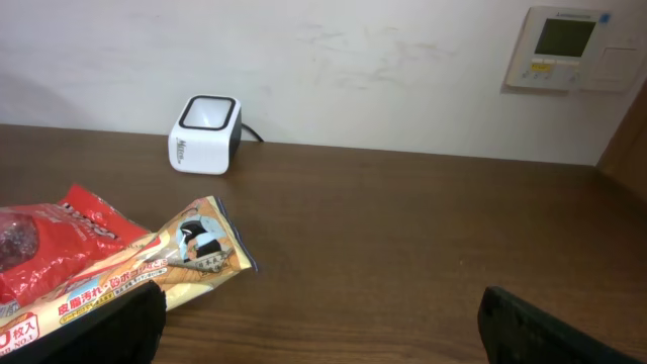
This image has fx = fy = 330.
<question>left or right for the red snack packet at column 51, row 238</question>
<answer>left</answer>
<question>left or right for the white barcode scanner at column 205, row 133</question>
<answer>left</answer>
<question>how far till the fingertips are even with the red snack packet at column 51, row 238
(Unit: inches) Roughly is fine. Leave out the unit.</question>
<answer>6</answer>
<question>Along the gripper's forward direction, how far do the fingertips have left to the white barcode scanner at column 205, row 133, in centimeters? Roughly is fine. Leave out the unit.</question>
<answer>39</answer>
